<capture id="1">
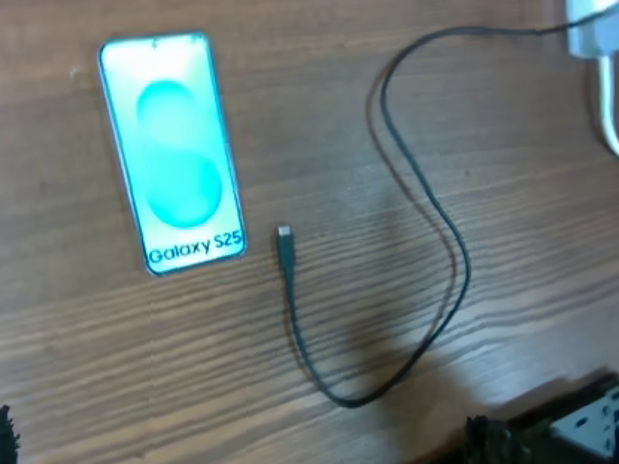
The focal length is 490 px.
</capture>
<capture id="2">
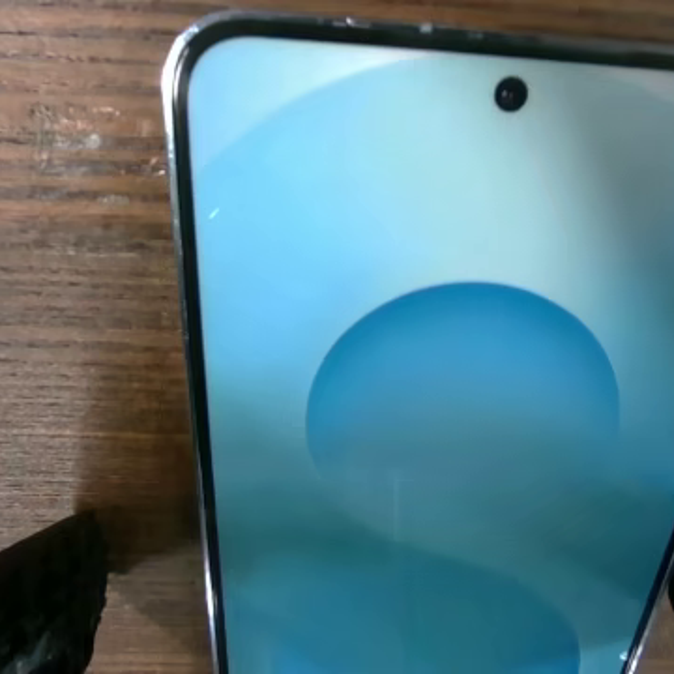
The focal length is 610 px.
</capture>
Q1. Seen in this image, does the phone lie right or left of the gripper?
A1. right

